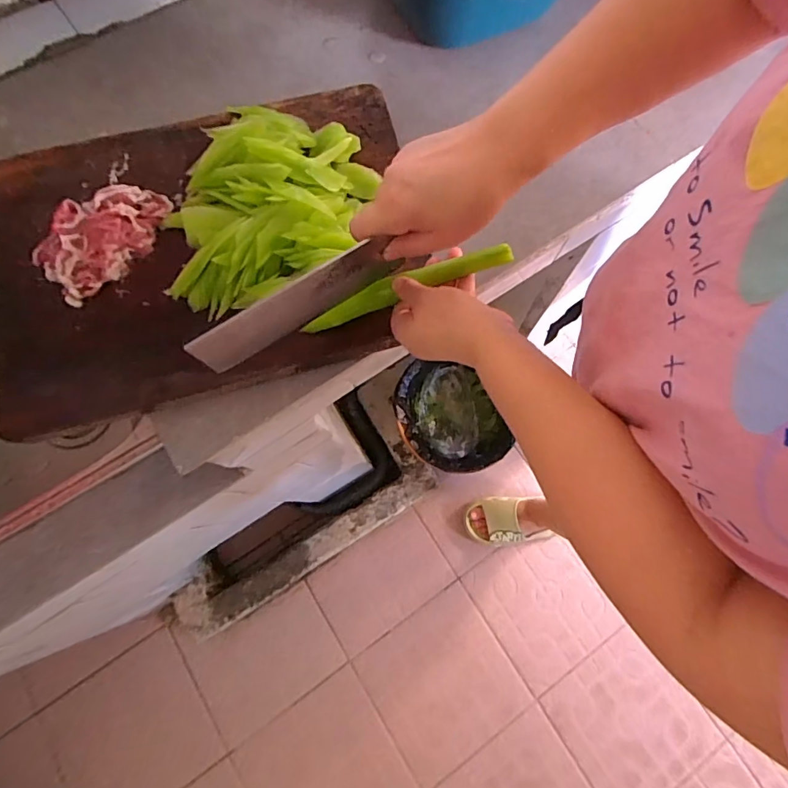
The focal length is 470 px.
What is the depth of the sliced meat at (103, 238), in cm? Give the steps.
Endpoints: (63, 298), (167, 197)
Real span ≈ 13.9 cm
Span in pixels = √((167 − 63)² + (298 − 197)²) = 145 px
Distance from the camera = focal length × real span ÷ span in pixels = 470 × 13.9 ÷ 145 = 45.1 cm
